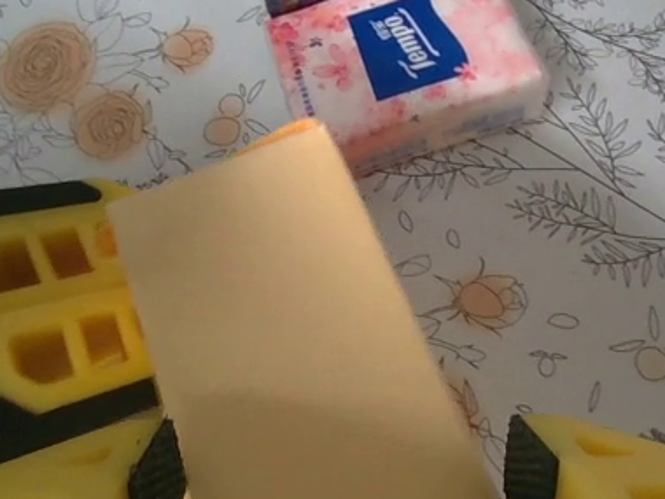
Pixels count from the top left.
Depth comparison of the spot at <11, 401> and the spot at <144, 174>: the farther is the spot at <144, 174>.
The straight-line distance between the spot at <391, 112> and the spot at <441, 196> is four centimetres.
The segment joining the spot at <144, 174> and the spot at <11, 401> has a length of thirteen centimetres.
